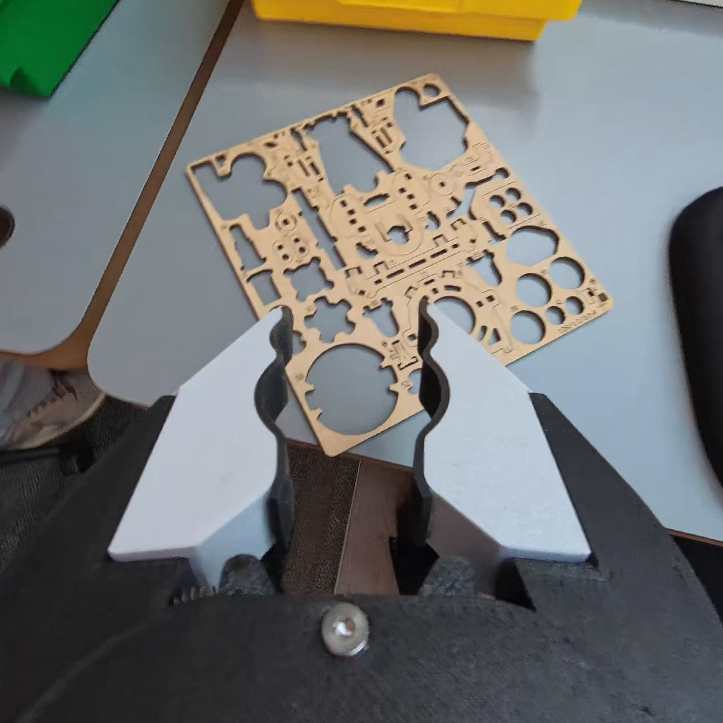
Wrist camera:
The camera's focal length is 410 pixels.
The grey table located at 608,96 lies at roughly 25 cm from the camera.
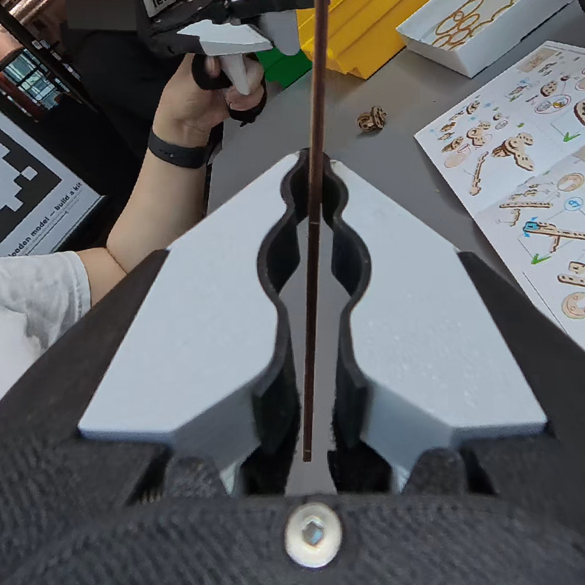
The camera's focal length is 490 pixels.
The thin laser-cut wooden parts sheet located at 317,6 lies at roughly 10 cm from the camera.
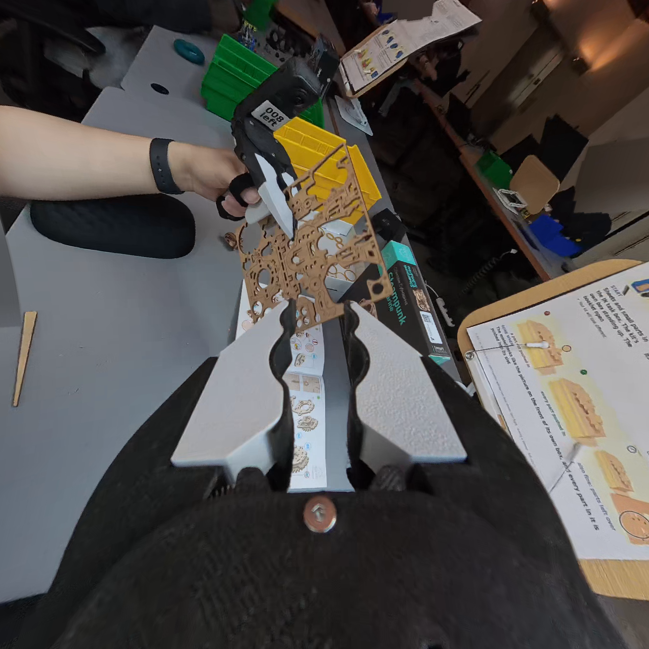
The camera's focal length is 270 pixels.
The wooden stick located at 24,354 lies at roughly 27 cm from the camera.
